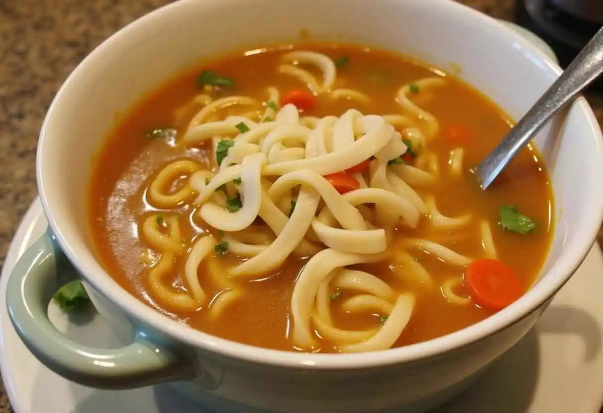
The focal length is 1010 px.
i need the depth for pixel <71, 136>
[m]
Its depth is about 0.27 m.

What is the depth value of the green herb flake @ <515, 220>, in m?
About 0.28 m from the camera.

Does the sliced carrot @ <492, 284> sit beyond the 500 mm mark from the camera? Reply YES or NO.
NO

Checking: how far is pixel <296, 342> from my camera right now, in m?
Somewhere near 0.25 m.

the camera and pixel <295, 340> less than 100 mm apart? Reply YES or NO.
NO

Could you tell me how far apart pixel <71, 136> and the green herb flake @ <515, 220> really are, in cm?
It's about 13 cm.

